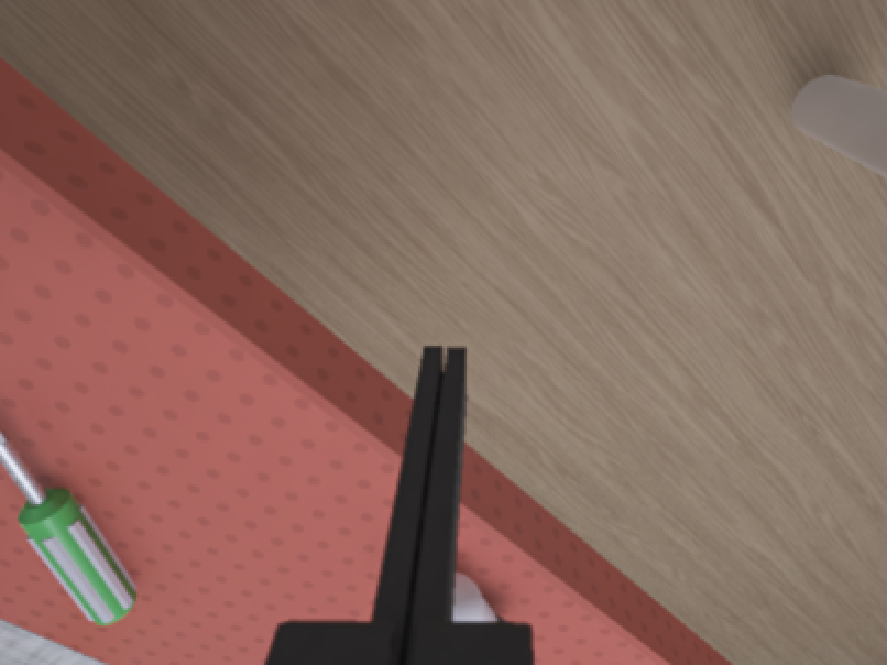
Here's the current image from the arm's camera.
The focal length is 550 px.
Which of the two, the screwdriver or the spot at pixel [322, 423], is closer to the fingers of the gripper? the spot at pixel [322, 423]
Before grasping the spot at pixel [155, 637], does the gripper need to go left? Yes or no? yes
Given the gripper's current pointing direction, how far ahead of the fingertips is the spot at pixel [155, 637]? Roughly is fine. 20 mm
